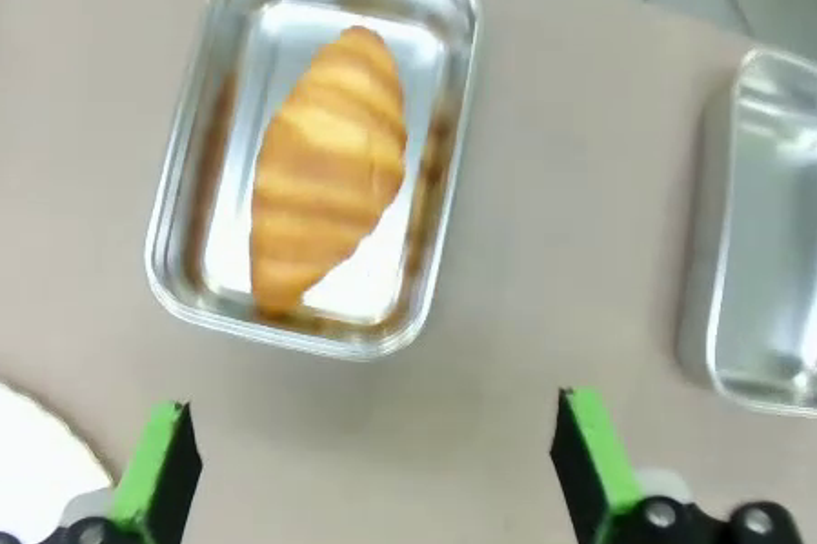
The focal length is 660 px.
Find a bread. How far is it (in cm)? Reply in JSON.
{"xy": [330, 164], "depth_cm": 29.1}
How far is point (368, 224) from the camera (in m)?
0.31
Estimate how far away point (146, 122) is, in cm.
34.3
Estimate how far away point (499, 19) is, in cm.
34.4
